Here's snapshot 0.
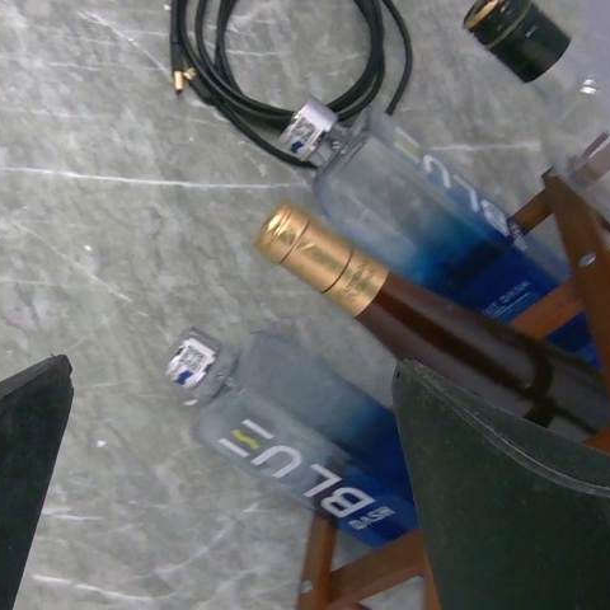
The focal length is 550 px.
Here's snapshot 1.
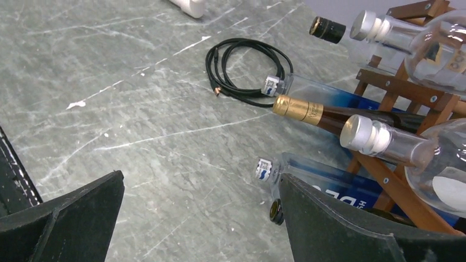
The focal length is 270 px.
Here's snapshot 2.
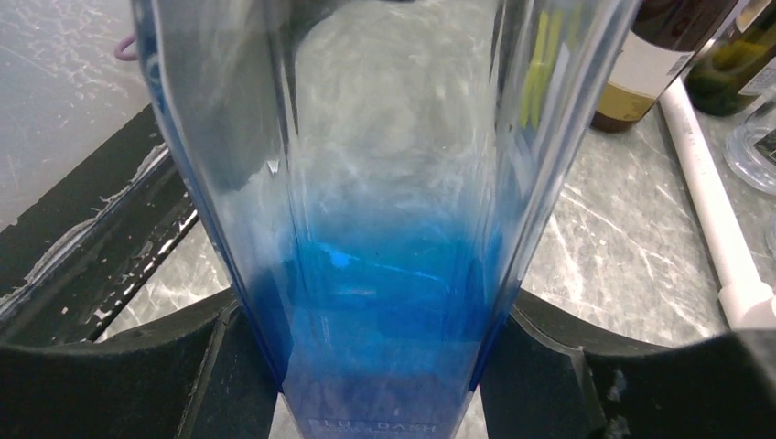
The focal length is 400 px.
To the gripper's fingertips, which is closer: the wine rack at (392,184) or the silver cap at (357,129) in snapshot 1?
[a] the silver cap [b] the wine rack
a
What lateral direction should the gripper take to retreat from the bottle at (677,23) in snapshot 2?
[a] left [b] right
a
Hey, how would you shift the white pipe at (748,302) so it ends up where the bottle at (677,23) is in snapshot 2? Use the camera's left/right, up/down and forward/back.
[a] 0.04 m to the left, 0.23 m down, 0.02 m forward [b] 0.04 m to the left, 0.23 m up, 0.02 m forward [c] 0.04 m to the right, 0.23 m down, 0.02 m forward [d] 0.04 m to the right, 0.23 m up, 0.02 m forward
b
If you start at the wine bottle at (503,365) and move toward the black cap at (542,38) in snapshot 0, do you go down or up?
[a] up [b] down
a
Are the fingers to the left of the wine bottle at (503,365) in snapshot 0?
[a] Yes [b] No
a
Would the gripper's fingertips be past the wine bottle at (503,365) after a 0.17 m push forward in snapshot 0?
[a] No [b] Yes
b
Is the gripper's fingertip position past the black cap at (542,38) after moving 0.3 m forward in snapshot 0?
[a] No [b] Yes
b
